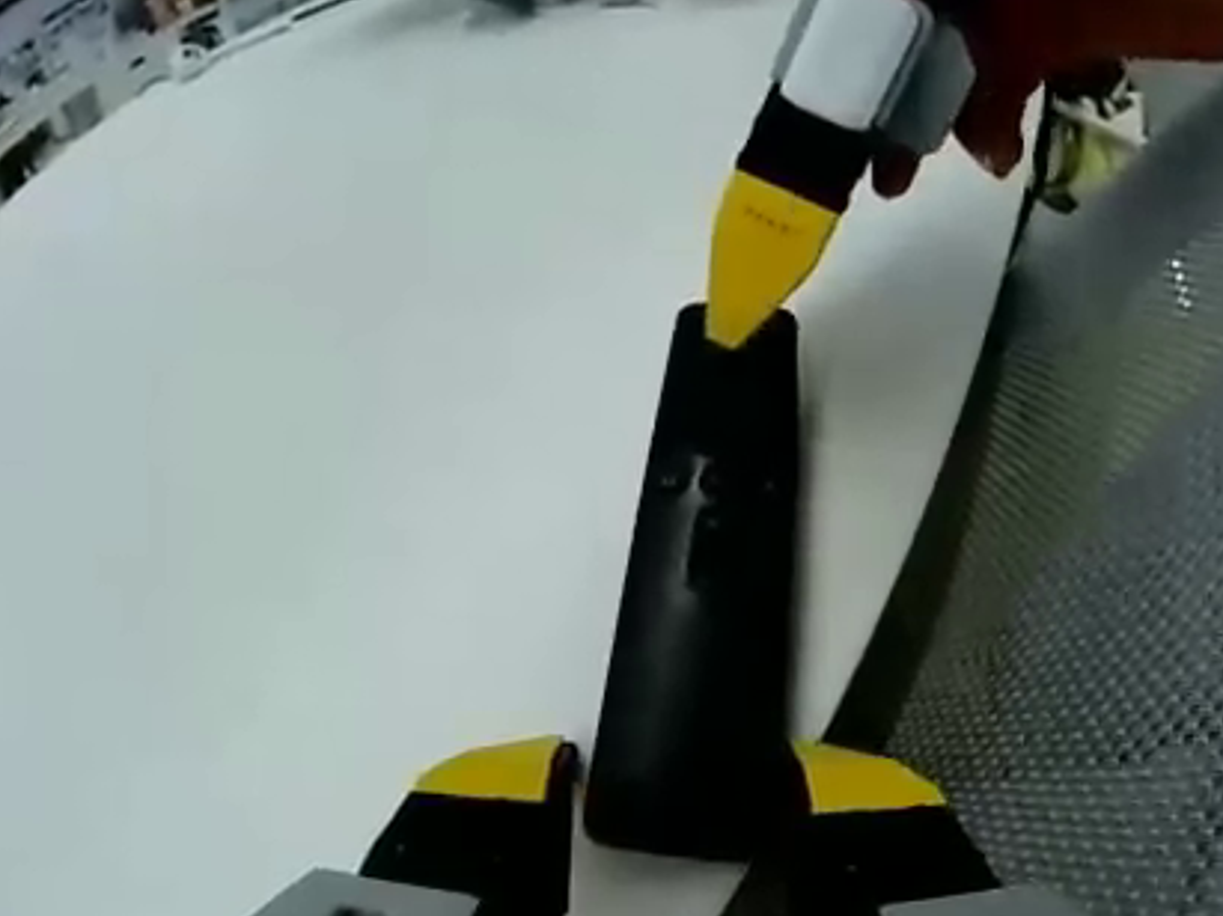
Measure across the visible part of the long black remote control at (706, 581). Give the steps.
Real span ~ 3.8 cm
Edges: (626, 574), (792, 590)
Apparent span = sqrt((792 - 626)**2 + (590 - 574)**2) = 167 px
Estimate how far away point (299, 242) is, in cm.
25.7
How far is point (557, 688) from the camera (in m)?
0.137
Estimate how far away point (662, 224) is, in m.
0.249
